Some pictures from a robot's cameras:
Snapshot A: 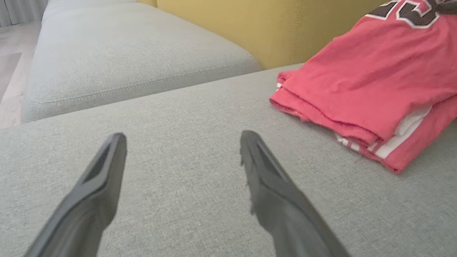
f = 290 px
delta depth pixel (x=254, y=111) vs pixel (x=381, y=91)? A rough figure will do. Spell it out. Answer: six centimetres
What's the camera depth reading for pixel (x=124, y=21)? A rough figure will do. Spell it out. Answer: ninety-eight centimetres
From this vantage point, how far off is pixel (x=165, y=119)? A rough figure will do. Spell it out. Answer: thirty-seven centimetres
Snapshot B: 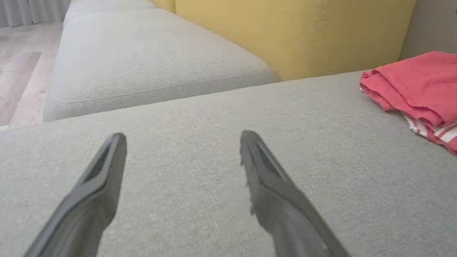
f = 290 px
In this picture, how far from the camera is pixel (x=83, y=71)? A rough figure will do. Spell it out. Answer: sixty-four centimetres
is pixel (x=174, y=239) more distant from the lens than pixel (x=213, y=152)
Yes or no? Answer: no
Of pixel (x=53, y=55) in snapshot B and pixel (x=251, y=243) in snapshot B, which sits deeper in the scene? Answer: pixel (x=53, y=55) in snapshot B
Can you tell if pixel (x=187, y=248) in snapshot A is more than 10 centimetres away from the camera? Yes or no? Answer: yes
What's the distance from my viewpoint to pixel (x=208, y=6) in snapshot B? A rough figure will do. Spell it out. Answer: one hundred sixteen centimetres
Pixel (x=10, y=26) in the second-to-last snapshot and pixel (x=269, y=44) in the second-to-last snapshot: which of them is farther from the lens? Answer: pixel (x=10, y=26) in the second-to-last snapshot
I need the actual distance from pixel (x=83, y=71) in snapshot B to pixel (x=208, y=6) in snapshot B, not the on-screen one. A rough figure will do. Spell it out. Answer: sixty-eight centimetres
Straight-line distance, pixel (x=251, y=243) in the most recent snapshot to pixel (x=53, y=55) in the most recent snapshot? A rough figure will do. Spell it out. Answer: two hundred twenty-six centimetres
